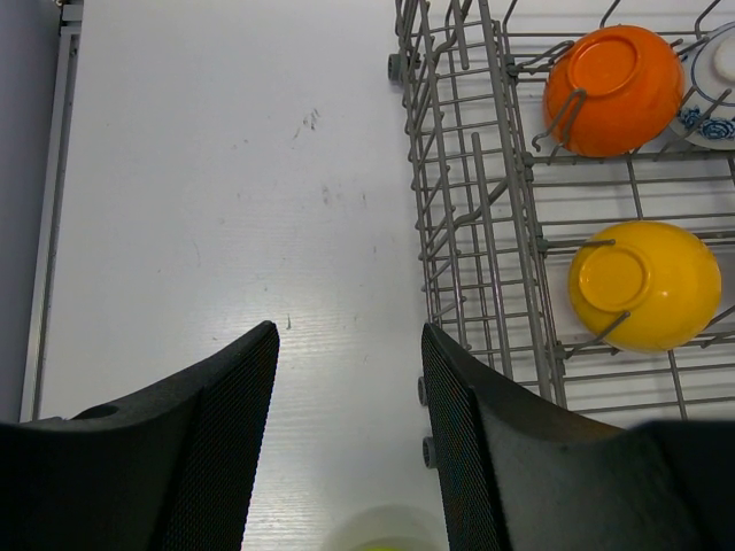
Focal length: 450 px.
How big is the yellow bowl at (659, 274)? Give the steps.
True span: about 10.3 cm
Edge pixels: (644, 222), (644, 351)
Span in pixels = 351 - 222 = 129 px
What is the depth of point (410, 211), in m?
0.457
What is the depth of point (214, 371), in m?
0.099
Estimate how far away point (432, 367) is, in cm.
13.3
